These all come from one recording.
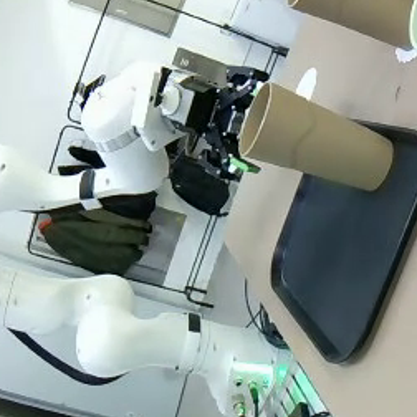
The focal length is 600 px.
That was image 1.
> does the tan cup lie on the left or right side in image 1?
Right
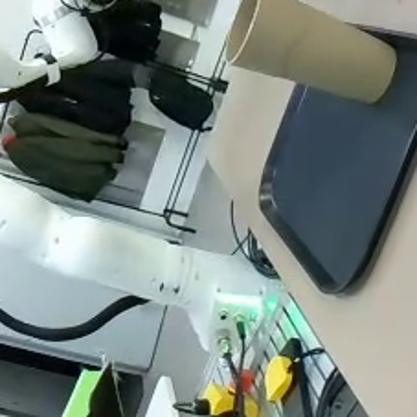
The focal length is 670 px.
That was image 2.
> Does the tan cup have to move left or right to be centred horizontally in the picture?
Left
